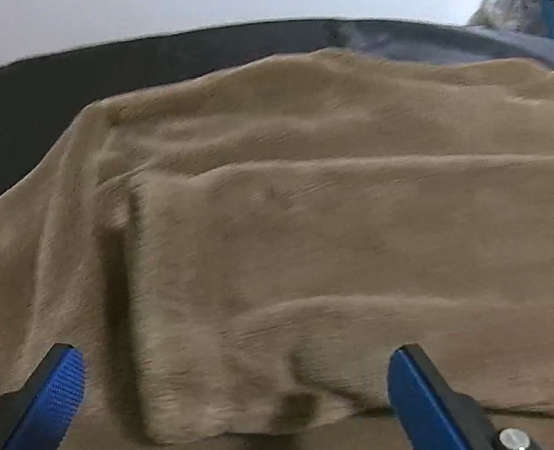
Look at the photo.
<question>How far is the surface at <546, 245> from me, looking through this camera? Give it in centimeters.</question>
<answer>Roughly 17.2 cm.</answer>
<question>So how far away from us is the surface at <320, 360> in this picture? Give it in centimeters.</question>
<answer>Roughly 13.8 cm.</answer>
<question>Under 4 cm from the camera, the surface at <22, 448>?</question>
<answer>Nope.</answer>
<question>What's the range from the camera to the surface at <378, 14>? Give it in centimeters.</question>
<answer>Roughly 136.9 cm.</answer>
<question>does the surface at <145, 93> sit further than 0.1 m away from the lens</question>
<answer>Yep.</answer>
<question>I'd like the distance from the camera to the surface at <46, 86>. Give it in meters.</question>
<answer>Roughly 0.294 m.</answer>
